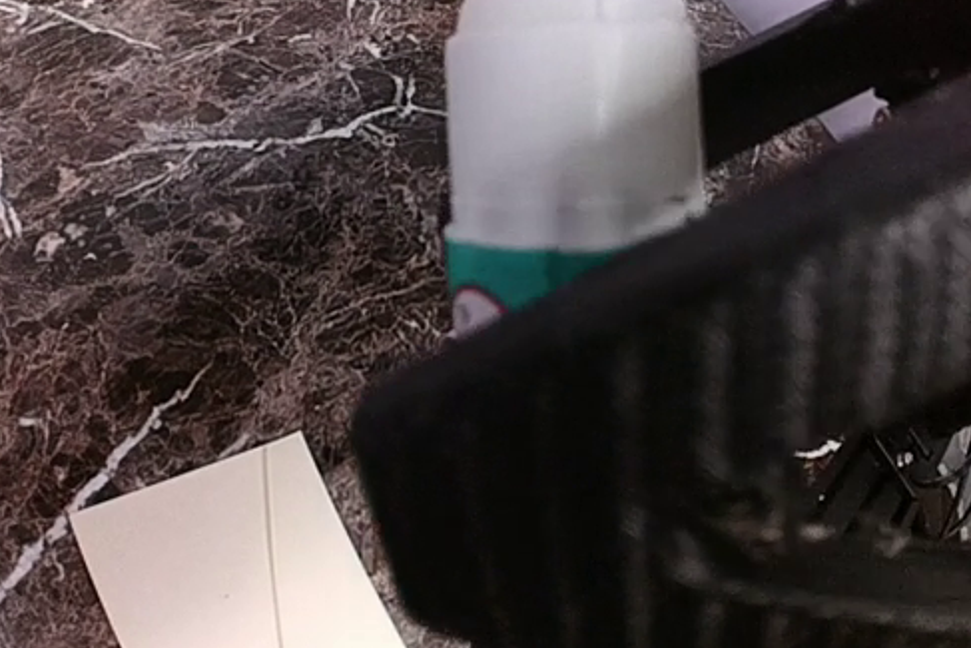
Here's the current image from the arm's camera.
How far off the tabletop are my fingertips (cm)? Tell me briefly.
The tips are 20.6 cm up.

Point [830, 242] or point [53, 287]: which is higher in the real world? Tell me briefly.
It's point [830, 242].

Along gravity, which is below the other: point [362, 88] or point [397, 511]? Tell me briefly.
Point [362, 88] is lower.

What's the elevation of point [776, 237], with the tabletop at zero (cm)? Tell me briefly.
It's 28.3 cm up.

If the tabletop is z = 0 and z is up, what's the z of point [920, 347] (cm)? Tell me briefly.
It's 28.4 cm up.

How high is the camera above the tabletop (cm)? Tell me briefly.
It's 29.8 cm up.

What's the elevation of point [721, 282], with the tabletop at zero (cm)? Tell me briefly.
It's 28.1 cm up.

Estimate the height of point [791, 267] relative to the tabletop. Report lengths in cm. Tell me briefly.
It's 28.3 cm up.

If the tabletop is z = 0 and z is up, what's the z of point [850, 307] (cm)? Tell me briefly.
Its height is 28.3 cm.

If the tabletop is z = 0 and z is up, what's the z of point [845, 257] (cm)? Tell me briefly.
It's 28.4 cm up.

